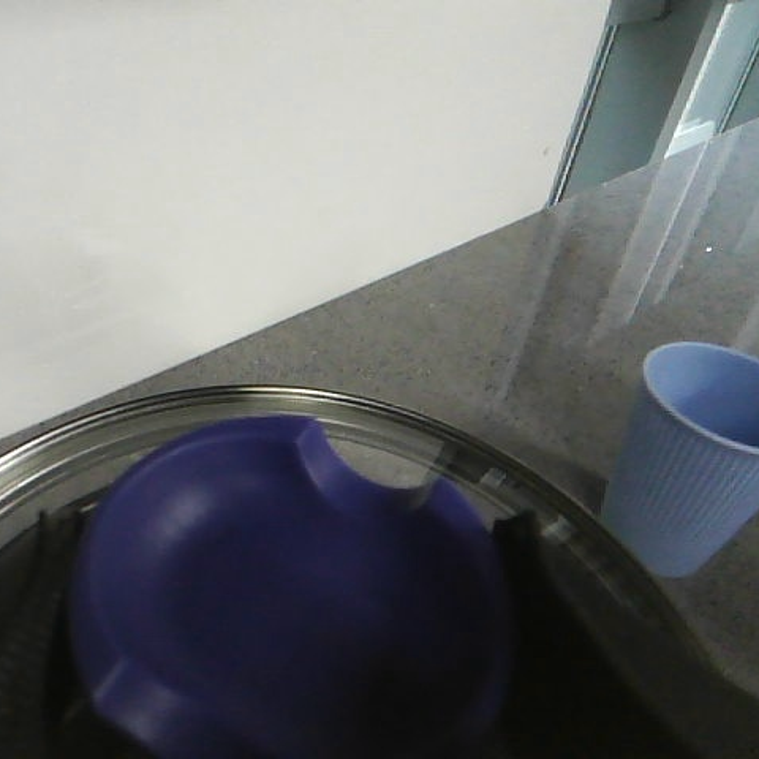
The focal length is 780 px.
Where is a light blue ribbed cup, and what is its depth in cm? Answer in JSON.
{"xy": [709, 451], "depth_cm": 35.4}
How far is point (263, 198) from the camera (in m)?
0.475
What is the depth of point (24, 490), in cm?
18.6
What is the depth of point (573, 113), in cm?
67.4
